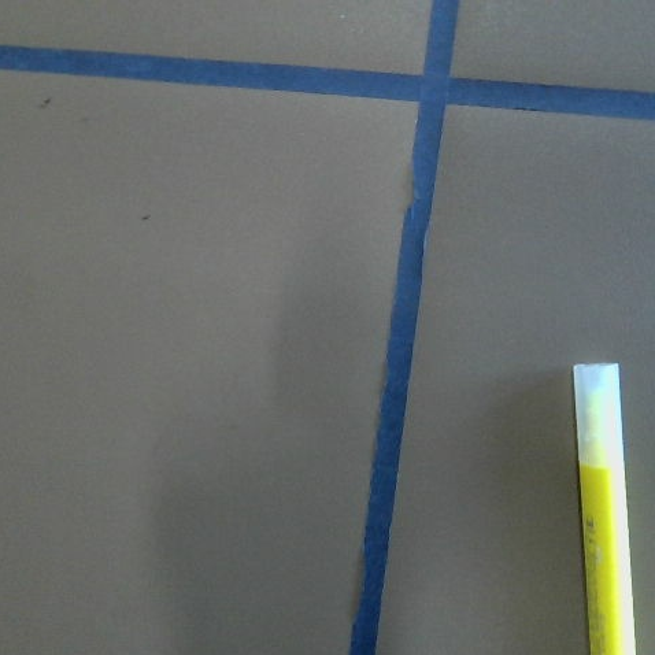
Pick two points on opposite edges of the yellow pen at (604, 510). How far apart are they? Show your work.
Real size ~ 1.6 cm
Edge pixels: (582, 512), (627, 509)
Size in pixels = sqrt((627 - 582)**2 + (512 - 509)**2) = 45 px
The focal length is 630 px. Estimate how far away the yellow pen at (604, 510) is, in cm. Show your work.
Depth = focal length * real size / size in pixels = 630 * 1.6 / 45 = 22.4 cm
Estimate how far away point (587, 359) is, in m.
0.237
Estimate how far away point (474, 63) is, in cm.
24.2
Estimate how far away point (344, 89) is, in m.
0.247
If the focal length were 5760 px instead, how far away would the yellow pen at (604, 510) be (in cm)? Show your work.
Depth = focal length * real size / size in pixels = 5760 * 1.6 / 45 = 204.8 cm
